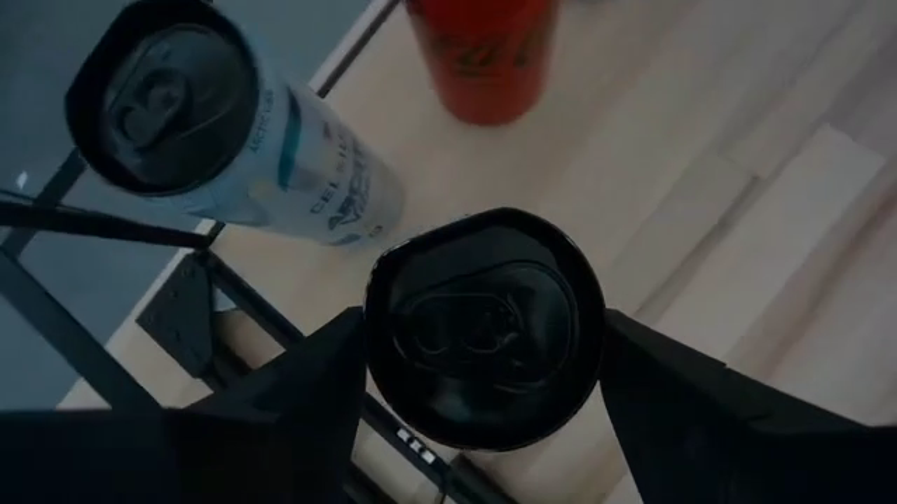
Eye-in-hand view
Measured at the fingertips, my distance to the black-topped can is 1.0 centimeters.
